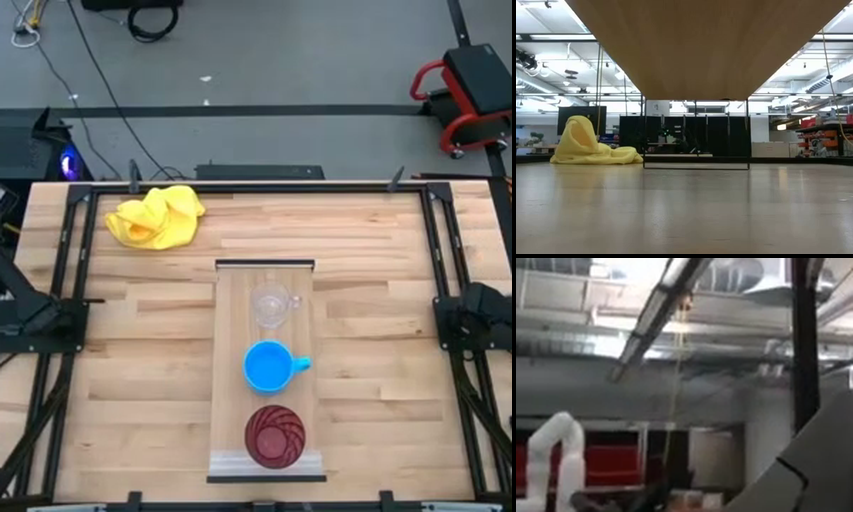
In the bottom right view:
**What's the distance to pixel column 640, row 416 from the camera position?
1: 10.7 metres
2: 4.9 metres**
2

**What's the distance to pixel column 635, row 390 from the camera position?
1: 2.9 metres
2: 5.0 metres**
2

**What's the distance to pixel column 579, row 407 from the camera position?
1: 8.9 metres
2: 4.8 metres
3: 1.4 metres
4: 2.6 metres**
2

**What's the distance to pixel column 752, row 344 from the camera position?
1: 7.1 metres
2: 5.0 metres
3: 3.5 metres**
2

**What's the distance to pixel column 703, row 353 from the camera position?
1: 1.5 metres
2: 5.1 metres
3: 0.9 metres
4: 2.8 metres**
2

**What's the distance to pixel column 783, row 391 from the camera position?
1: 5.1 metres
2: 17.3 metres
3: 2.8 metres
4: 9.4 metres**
1

